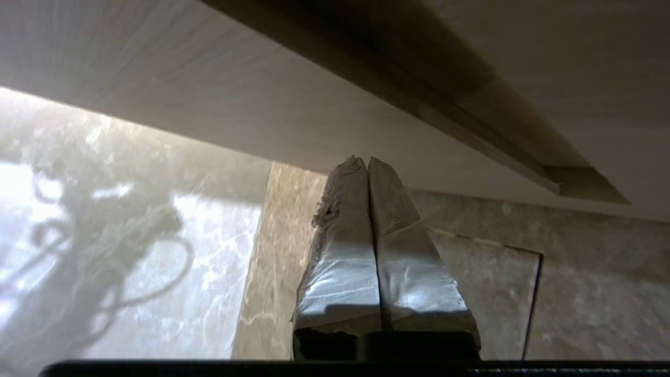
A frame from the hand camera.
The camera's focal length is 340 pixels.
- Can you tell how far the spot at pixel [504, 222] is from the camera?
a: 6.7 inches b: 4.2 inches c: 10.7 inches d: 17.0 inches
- c
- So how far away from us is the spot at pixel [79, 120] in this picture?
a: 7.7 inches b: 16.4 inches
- b
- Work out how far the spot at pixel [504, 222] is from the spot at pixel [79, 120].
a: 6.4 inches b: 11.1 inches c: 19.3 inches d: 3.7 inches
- c
